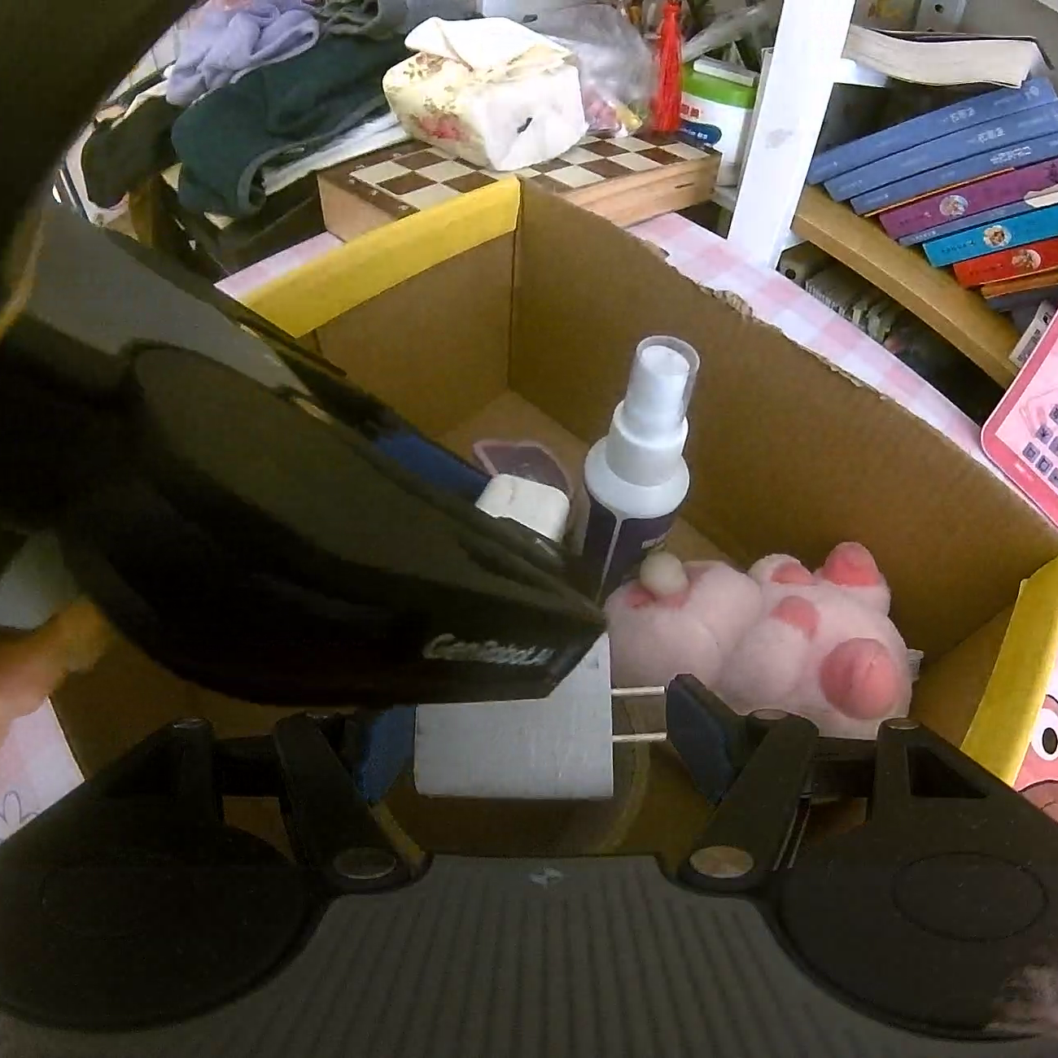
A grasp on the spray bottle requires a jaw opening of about 32 mm.
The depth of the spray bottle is 174 mm.
